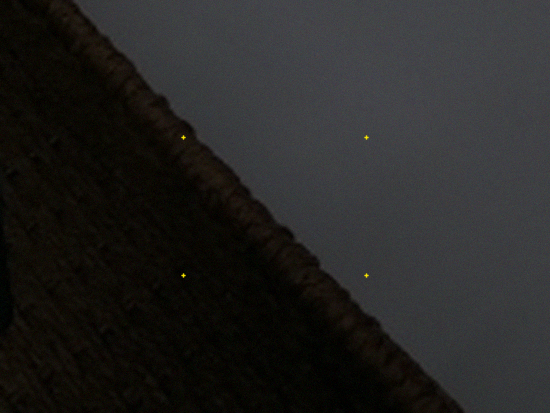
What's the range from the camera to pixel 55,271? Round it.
In this image, the depth of pixel 55,271 is roughly 10 inches.
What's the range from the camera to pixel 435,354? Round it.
Pixel 435,354 sits 9 inches from the camera.
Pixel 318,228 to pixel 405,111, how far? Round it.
Taking depth into account, pixel 318,228 and pixel 405,111 are 2 inches apart.
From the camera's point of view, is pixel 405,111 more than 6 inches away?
Yes
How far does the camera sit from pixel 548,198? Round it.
The depth of pixel 548,198 is 10 inches.
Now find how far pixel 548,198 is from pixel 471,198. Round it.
Going straight from pixel 471,198 to pixel 548,198 covers 1 inch.
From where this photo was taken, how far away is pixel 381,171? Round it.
Pixel 381,171 sits 10 inches from the camera.
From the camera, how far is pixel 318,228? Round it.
Relative to the camera, pixel 318,228 sits at a depth of 10 inches.
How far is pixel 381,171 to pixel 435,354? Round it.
Pixel 435,354 lies at a distance from pixel 381,171 of about 3 inches.
